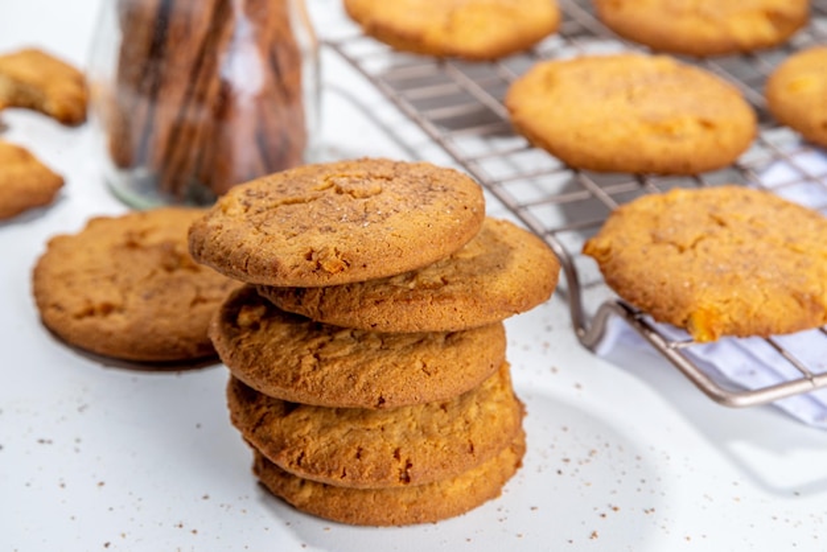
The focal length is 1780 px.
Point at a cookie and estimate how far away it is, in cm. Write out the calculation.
Pixel: (440, 287)
Edge pixels: (274, 303), (559, 266)
Apparent size = √((559 - 274)² + (303 - 266)²) = 287 px
Physical size ≈ 7.2 cm
Distance from the camera = focal length × physical size / apparent size = 1780 × 7.2 / 287 = 44.7 cm
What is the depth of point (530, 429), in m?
0.502
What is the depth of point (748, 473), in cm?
48.8
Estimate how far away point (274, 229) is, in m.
0.443
